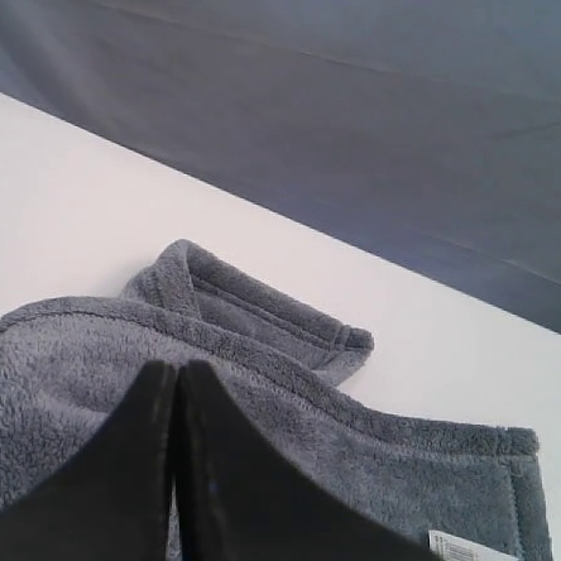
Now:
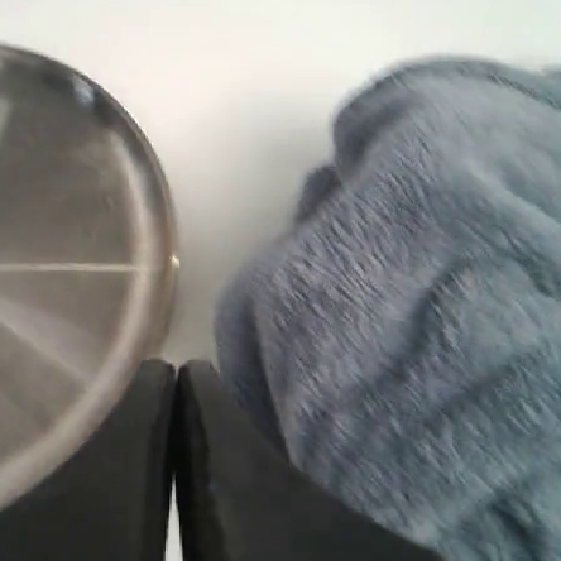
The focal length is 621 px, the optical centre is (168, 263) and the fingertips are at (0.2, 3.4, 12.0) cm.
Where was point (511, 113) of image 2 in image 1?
[77, 338]
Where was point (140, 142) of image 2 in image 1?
out of view
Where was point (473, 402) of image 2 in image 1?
out of view
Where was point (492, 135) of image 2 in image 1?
[61, 364]
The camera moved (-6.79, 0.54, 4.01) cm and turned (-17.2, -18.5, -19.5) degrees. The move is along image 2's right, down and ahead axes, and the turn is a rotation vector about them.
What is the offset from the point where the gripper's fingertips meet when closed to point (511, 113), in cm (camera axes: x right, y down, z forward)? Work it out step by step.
In image 1: (77, 338)
Lens distortion: small
Without the rotation = (77, 338) rotated by (17.2, 18.5, 19.5) degrees = (289, 151)
Shift in x = 289 - 511 = -222 px
Pixels from centre = 289 - 168 = 121 px
Depth = (focal length * move right - pixels from centre * move ahead) / shift = (621 * (-6.79) - 121 * 4.01) / (-222) = (-4216.59 - 485.21) / (-222) = -4701.8 / (-222) = 21.2 cm
Right of the camera = (x - centre x) * depth / focal length = (511 - 168) * 21.2 / 621 = 11.7 cm
Down from the camera = (y - centre y) * depth / focal length = (113 - 263) * 21.2 / 621 = -5.1 cm
From the fingertips = (right, down, depth) - fingertips = (11.7, -5.1, 21.2) - (0.2, 3.4, 12.0) = (11.5, -8.5, 9.2) cm
Is that point where the fingertips would close? no
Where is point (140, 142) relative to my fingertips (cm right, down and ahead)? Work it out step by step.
In image 1: out of view, so can't triangulate
Estimated depth: about 32.7 cm
Right of the camera = (x - centre x) * depth / focal length = (140 - 168) * 32.7 / 621 = -1.5 cm
Down from the camera = (y - centre y) * depth / focal length = (142 - 263) * 32.7 / 621 = -6.4 cm
From the fingertips = (right, down, depth) - fingertips = (-1.5, -6.4, 32.7) - (0.2, 3.4, 12.0) = (-1.7, -9.8, 20.7) cm
Is that point where the fingertips would close? no
